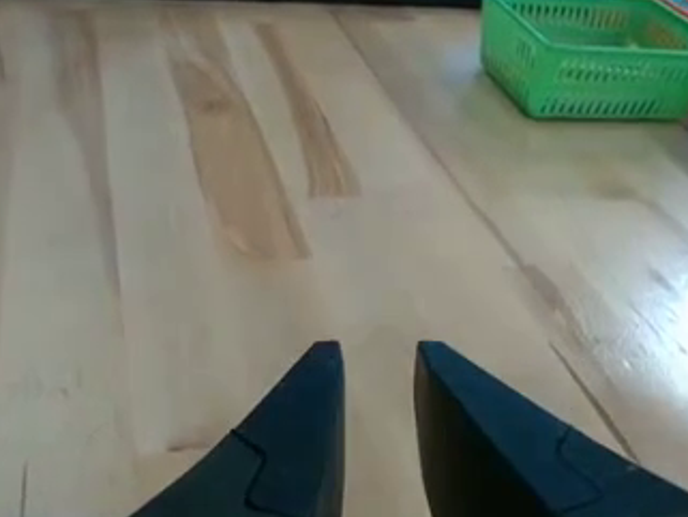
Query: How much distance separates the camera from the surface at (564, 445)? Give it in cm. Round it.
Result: 7 cm
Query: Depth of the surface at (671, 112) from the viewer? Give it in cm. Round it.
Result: 49 cm
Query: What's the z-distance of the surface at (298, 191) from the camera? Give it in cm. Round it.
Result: 36 cm
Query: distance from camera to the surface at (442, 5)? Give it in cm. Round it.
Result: 62 cm
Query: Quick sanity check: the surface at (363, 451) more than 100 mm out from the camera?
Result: yes
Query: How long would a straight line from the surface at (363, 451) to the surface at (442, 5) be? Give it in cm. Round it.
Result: 49 cm
